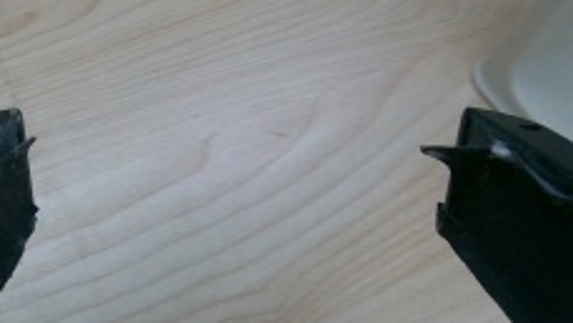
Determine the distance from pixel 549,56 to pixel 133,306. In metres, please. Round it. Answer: approximately 0.20 metres
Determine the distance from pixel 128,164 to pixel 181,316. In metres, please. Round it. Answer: approximately 0.06 metres
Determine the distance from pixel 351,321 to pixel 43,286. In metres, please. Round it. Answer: approximately 0.11 metres
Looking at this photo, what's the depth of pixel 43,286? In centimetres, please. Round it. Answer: approximately 18 centimetres
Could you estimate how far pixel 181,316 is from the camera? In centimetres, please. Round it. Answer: approximately 19 centimetres
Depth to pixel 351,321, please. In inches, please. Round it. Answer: approximately 8 inches
